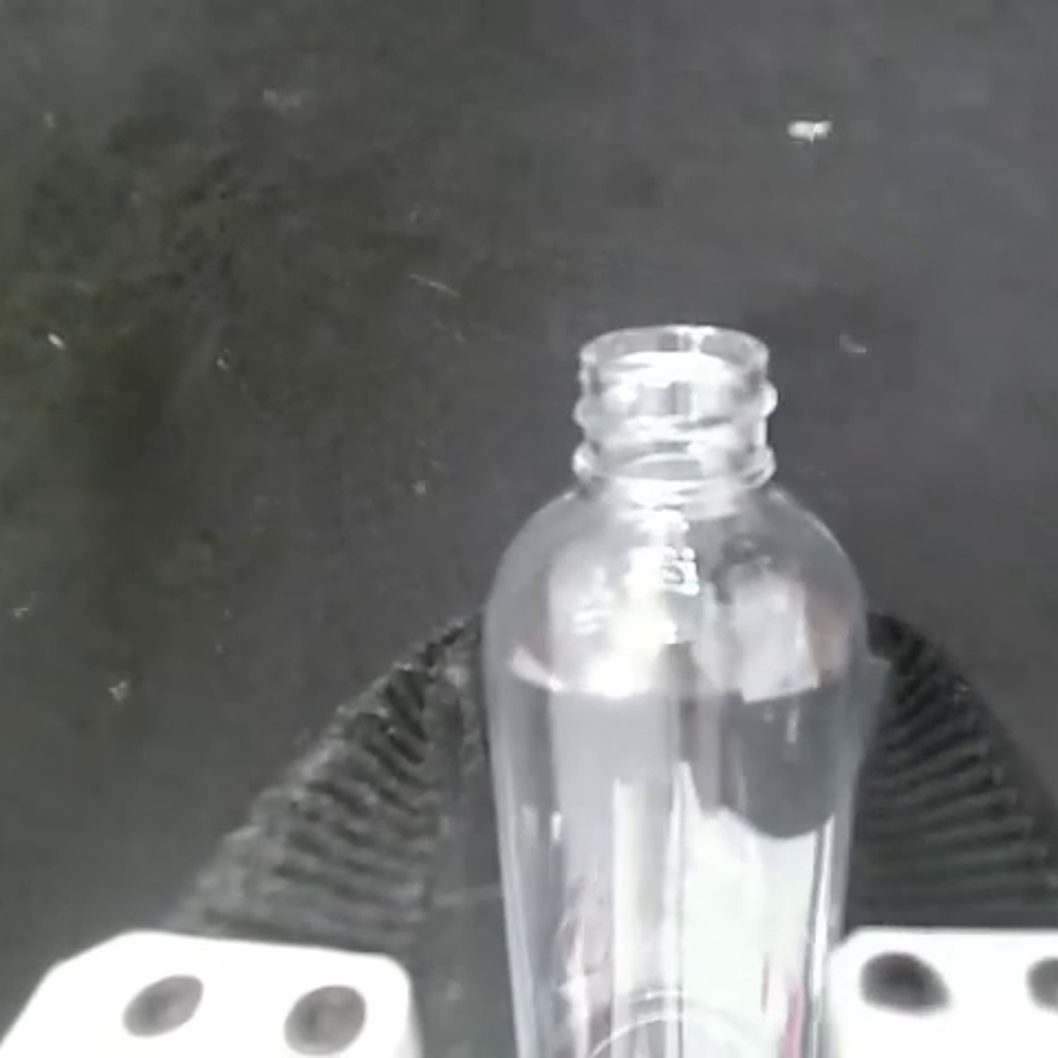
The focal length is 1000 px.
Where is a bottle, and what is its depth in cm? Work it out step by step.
Position in the image: (675, 640)
Endpoints: (486, 692), (867, 692)
Size in the image = 867 - 486 = 381 px
Real size ≈ 4.3 cm
Depth = focal length × real size / size in the image = 1000 × 4.3 / 381 = 11.3 cm
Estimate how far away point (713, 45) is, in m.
0.12
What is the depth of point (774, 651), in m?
0.11
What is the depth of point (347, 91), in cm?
11.8
